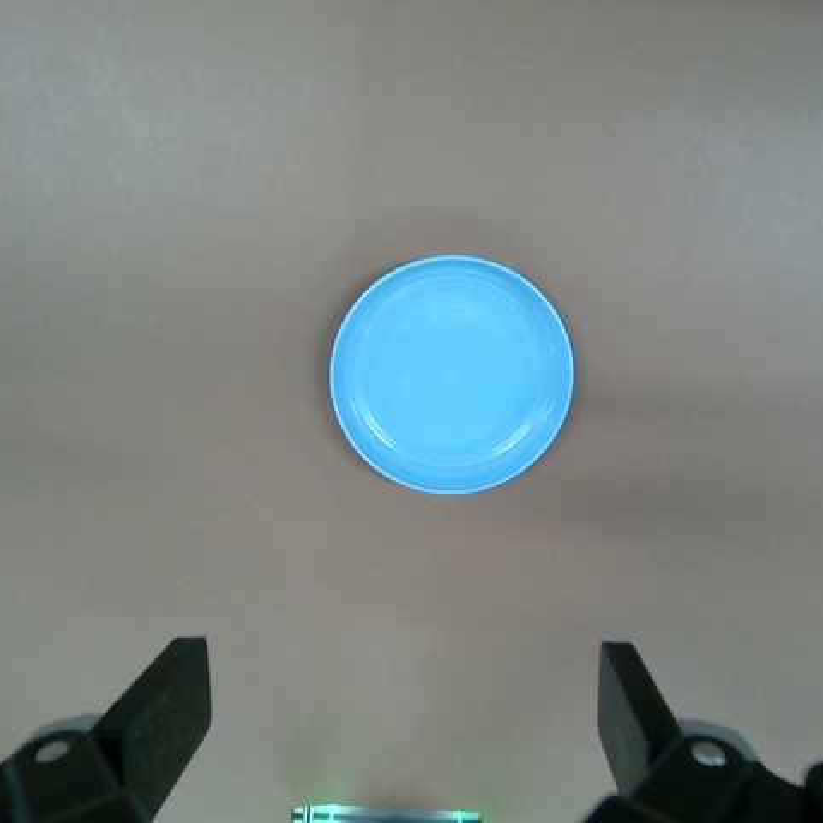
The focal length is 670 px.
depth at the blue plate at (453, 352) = 55.1 centimetres
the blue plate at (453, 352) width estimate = 19.8 centimetres
